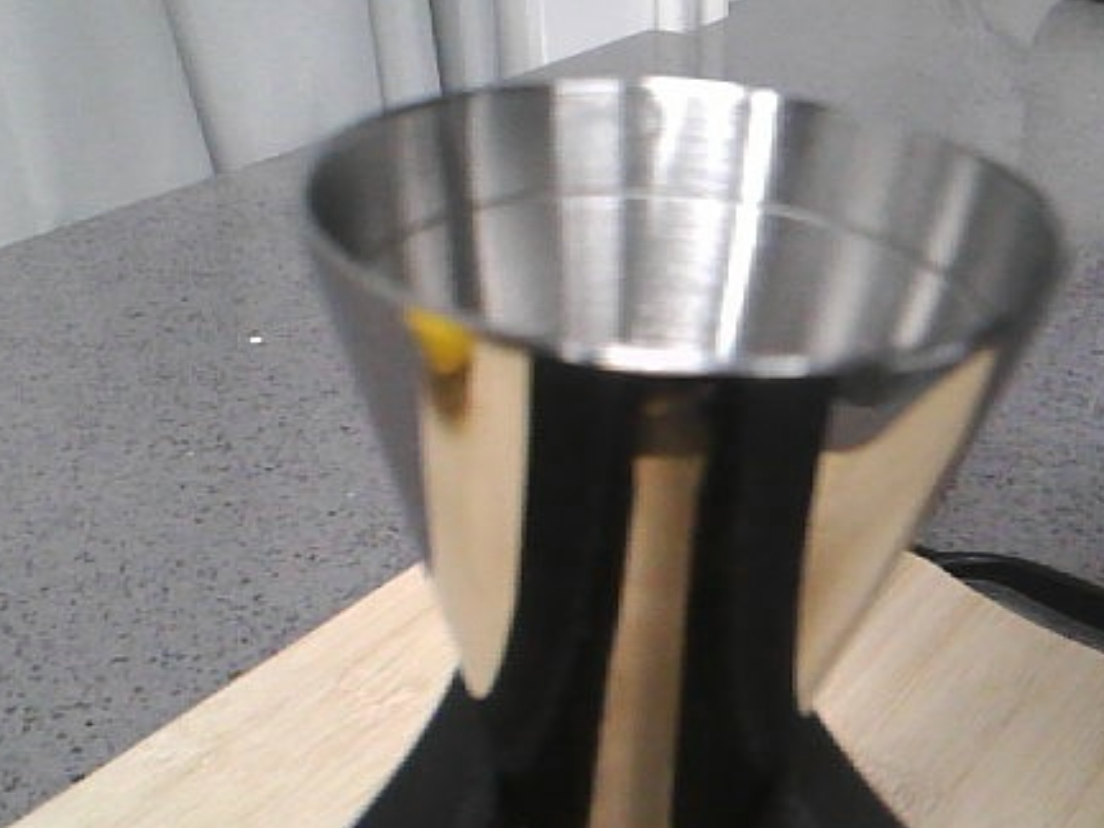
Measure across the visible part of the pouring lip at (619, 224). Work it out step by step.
True size ≈ 5.5 cm
Endpoints: (312, 218), (1061, 234)
Apparent size = √((1061 − 312)² + (234 − 218)²) = 749 px
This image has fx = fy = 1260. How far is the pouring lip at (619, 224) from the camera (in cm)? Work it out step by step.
Depth = focal length × true size / apparent size = 1260 × 5.5 / 749 = 9.3 cm
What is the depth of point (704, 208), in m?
0.107
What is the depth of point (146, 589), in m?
0.340
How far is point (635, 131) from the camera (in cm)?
10.6
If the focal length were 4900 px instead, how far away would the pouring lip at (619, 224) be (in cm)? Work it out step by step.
Depth = focal length × true size / apparent size = 4900 × 5.5 / 749 = 36.0 cm
